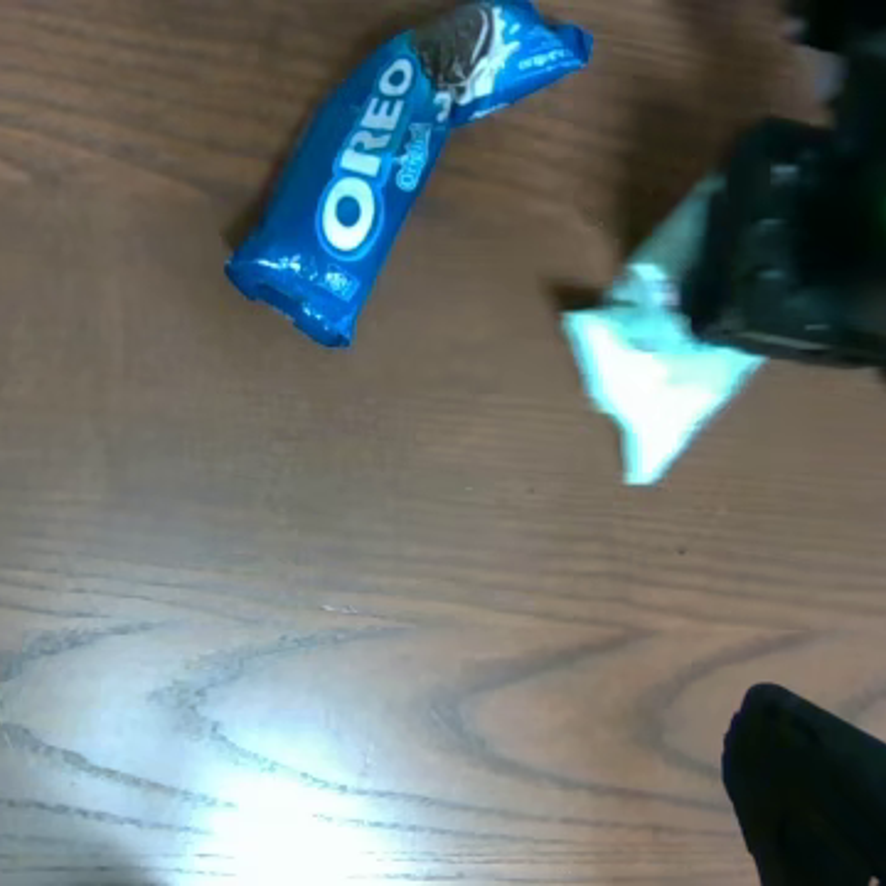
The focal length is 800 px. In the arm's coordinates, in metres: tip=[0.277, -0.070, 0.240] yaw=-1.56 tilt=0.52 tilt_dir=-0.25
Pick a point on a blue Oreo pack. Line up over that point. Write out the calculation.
Blue Oreo pack: at (481, 57)
Going straight down, the gripper lands at: (252, 545)
Error right in the picture ~ 0.085 m
Error up in the picture ~ 0.197 m
Picture right, in the arm's axes = (cos(yaw), sin(yaw)) = (cos(-1.56), sin(-1.56)) = (0.011, -1.000)
Picture up, in the arm's axes = (-sin(yaw), cos(yaw)) = (1.000, 0.011)
Move = error right * picture right + error up * picture up = 0.085 * (0.011, -1.000) + 0.197 * (1.000, 0.011) = (0.198, -0.083) m
Target = tip + move = (0.277, -0.070) + (0.198, -0.083) = (0.475, -0.153) m
Distance to move = sqrt(0.198**2 + (-0.083)**2) = 0.215 m
Lined up to begin with (within 0.02 m)? 0.215 >= 0.02, so no
